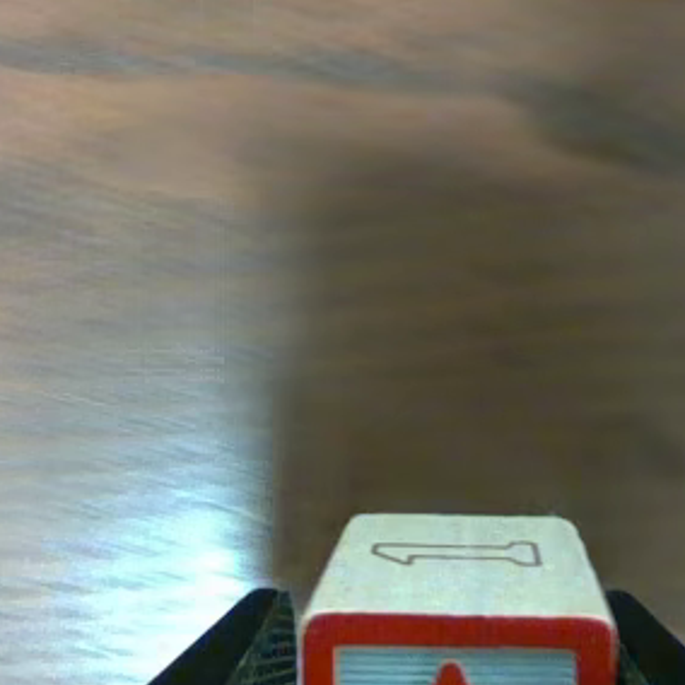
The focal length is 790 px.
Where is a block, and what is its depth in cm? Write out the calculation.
Pixel: (461, 642)
Endpoints: (302, 651), (616, 651)
Size in the image = 616 − 302 = 314 px
Real size ≈ 2.9 cm
Depth = focal length × real size ÷ size in the image = 790 × 2.9 ÷ 314 = 7.3 cm
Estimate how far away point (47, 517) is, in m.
0.104
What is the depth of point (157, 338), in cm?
10.1
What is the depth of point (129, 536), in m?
0.104
